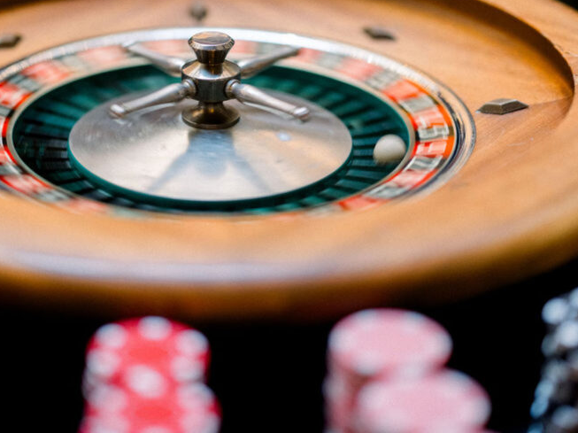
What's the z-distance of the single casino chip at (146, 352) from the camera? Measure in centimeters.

51.3cm

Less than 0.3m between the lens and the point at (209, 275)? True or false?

false

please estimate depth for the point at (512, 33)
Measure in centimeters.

76.8cm

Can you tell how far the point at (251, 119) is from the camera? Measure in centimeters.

71.2cm

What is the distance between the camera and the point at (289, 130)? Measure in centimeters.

70.0cm

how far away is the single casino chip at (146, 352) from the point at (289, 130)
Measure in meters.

0.211m

